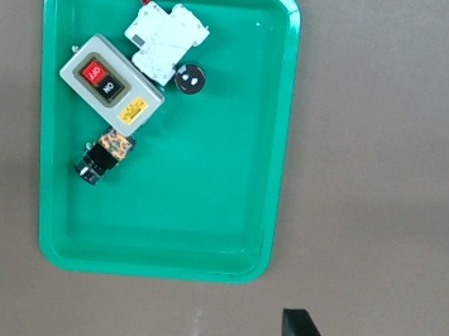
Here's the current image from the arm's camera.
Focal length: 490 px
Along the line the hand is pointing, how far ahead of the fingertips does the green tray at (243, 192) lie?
About 40.2 cm.
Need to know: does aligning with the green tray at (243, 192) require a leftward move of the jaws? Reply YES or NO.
NO.
